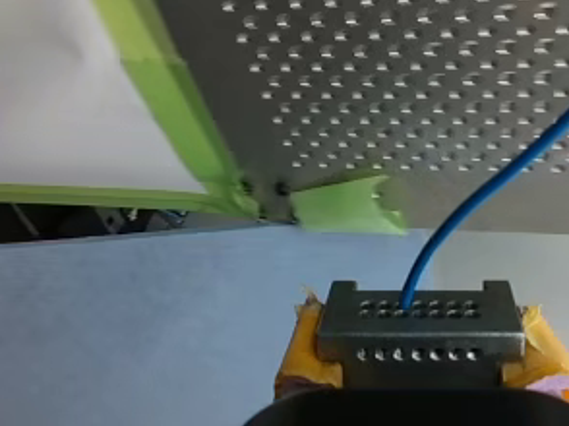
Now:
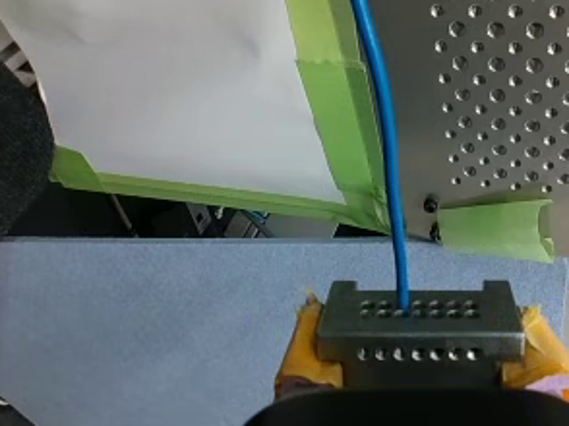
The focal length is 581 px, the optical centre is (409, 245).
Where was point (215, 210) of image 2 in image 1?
[127, 212]
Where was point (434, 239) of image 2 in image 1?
[293, 221]
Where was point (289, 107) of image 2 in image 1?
[125, 105]
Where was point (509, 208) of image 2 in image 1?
[354, 186]
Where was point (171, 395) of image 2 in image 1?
[78, 396]
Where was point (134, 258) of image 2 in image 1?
[10, 264]
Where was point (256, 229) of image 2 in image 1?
[175, 226]
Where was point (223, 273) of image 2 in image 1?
[100, 272]
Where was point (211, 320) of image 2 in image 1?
[99, 318]
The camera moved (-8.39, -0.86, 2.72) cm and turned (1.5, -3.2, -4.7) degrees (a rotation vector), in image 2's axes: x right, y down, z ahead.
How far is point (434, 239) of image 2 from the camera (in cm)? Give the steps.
Match in image 1: (293, 221)
Lens distortion: small
With the camera's turn undone = (293, 221) rotated by (-1.5, 3.2, 4.7) degrees = (328, 228)
Parallax in x = 328 - 434 = -106 px
Pixels from centre = 328 - 409 = -81 px
Depth = (focal length * move right - pixels from centre * move ahead) / parallax = (581 * (-8.39) - (-81) * 2.72) / (-106) = (-4874.59 - (-220.32)) / (-106) = -4654.27 / (-106) = 43.9 cm
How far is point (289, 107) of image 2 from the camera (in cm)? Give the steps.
Match in image 1: (125, 105)
Lens distortion: small
With the camera's turn undone = (125, 105) rotated by (-1.5, 3.2, 4.7) degrees = (177, 103)
Parallax in x = 177 - 289 = -112 px
Pixels from centre = 177 - 409 = -232 px
Depth = (focal length * move right - pixels from centre * move ahead) / parallax = (581 * (-8.39) - (-232) * 2.72) / (-112) = (-4874.59 - (-631.04)) / (-112) = -4243.55 / (-112) = 37.9 cm
